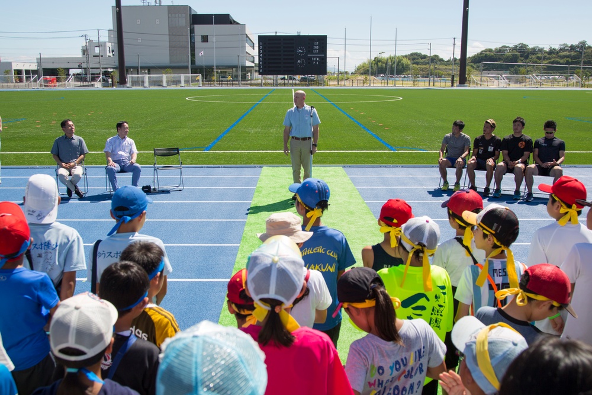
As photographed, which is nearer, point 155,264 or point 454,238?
point 155,264

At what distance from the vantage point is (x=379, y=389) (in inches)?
96.3

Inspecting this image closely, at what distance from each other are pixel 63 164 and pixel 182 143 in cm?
688

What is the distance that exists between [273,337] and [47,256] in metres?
2.50

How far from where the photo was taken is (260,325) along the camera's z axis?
2197 mm

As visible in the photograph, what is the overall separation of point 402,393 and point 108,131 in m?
19.6

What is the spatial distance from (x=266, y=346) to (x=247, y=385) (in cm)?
67

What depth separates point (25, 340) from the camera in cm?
288

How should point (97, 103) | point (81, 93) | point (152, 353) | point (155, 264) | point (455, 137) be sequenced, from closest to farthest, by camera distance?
point (152, 353) < point (155, 264) < point (455, 137) < point (97, 103) < point (81, 93)

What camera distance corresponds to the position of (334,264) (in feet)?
12.2

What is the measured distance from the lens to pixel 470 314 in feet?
10.7

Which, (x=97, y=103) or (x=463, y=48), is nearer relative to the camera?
(x=97, y=103)

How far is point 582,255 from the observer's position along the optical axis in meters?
3.22

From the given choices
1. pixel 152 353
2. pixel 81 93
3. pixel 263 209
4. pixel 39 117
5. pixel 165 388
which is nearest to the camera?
pixel 165 388

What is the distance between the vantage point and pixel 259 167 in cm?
1300

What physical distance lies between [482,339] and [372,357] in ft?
2.25

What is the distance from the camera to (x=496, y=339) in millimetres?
1827

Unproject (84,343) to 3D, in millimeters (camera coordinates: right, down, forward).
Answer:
(-862, 593, 1868)

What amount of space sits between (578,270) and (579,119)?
998 inches

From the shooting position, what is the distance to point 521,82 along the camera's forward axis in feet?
250

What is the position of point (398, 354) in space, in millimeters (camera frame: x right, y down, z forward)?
(538, 822, 2402)

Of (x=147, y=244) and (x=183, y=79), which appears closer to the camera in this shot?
(x=147, y=244)

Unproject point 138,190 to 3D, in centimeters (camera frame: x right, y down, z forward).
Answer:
(-132, -5, 384)
